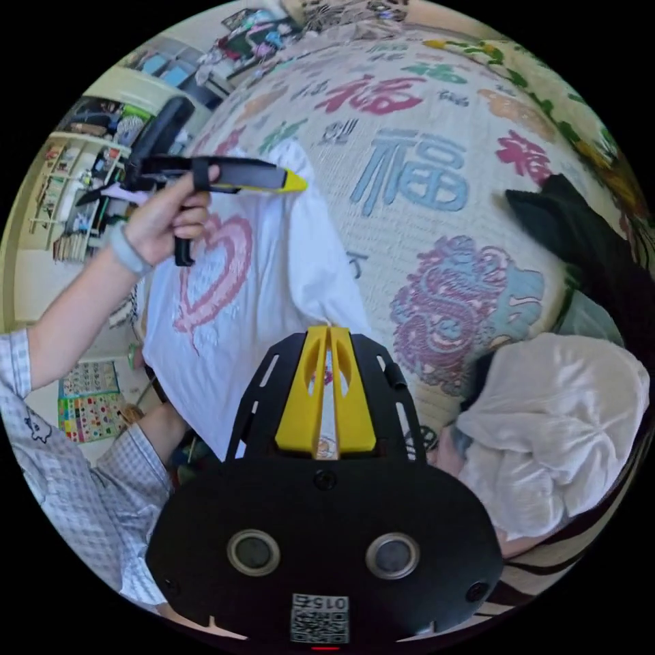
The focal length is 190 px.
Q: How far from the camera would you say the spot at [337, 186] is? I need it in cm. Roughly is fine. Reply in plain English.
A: 19 cm.
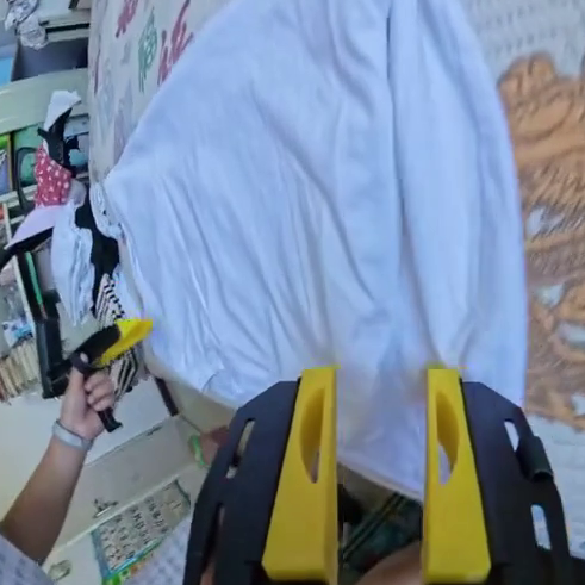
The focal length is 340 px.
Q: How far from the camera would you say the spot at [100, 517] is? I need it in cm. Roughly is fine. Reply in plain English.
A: 162 cm.
